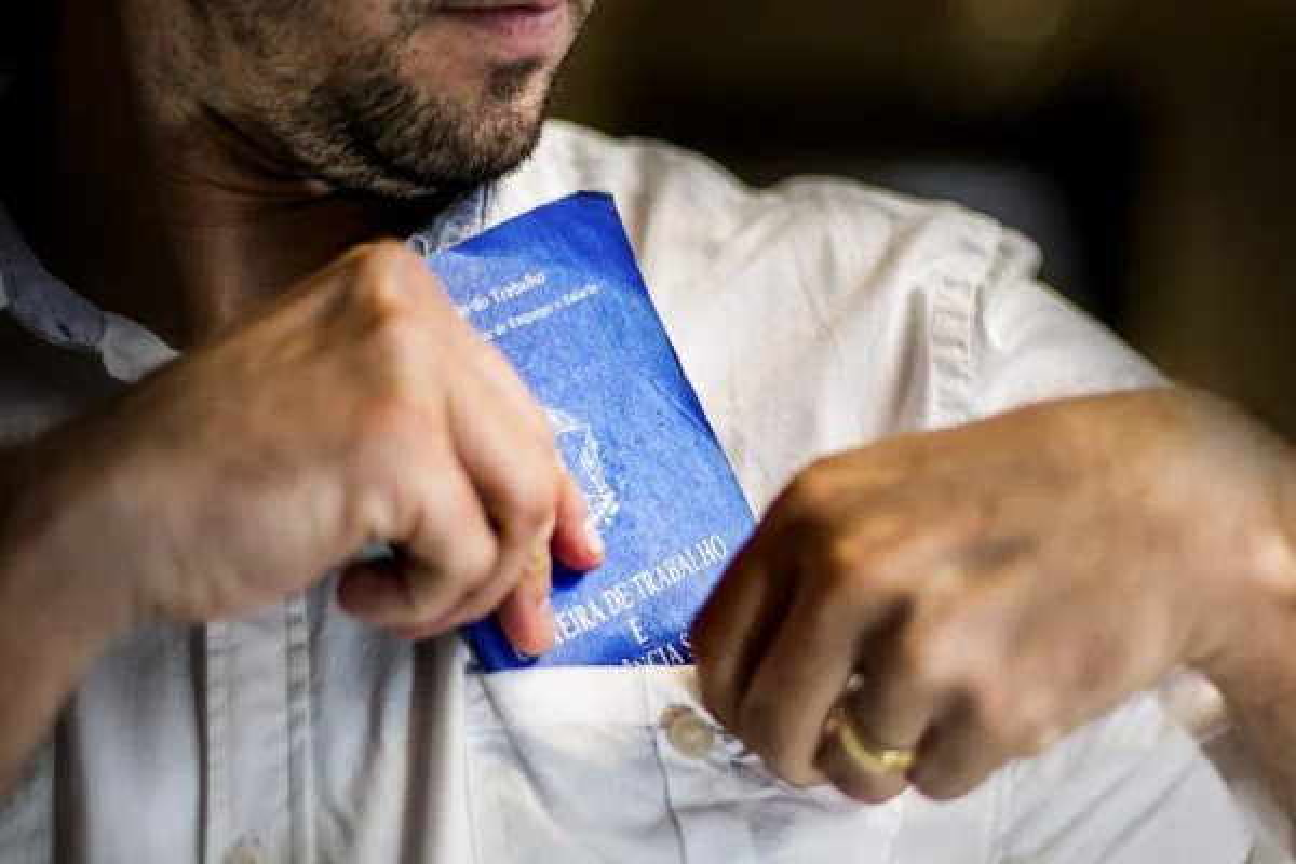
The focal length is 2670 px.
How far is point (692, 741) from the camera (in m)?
0.666
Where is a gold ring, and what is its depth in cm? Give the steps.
Position in the image: (871, 752)
Edge pixels: (837, 729), (908, 772)
Size in pixels = sqrt((908 - 837)**2 + (772 - 729)**2) = 83 px
Real size ~ 1.7 cm
Depth = focal length * real size / size in pixels = 2670 * 1.7 / 83 = 54.7 cm
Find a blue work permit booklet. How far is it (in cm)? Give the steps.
Position in the image: (605, 430)
Edge pixels: (545, 206), (666, 664)
Size in pixels = sqrt((666 - 545)**2 + (664 - 206)**2) = 474 px
Real size ~ 12.1 cm
Depth = focal length * real size / size in pixels = 2670 * 12.1 / 474 = 68.2 cm
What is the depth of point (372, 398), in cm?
55.5
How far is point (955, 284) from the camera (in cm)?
74.3
